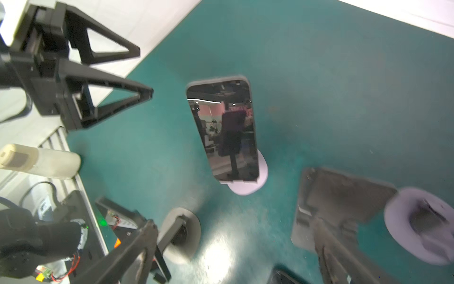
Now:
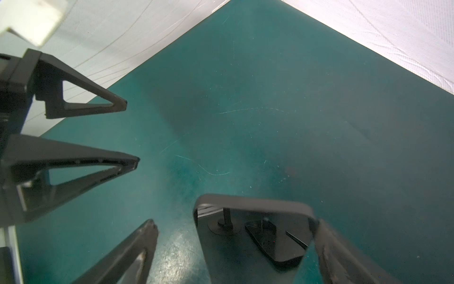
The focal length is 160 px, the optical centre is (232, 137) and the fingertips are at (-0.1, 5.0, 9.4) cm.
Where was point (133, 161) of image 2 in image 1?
[147, 91]
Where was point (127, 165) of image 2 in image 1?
[143, 93]
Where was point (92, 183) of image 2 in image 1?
[121, 106]
